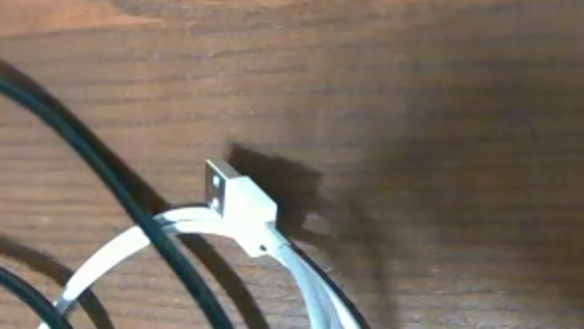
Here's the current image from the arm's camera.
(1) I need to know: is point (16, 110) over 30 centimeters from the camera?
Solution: No
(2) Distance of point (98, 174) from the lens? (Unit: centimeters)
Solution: 18.0 centimeters
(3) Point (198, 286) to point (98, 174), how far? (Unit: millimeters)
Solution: 43 millimeters
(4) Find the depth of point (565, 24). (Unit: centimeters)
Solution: 13.7 centimeters
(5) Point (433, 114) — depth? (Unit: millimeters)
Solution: 147 millimeters
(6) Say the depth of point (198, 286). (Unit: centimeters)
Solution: 16.2 centimeters
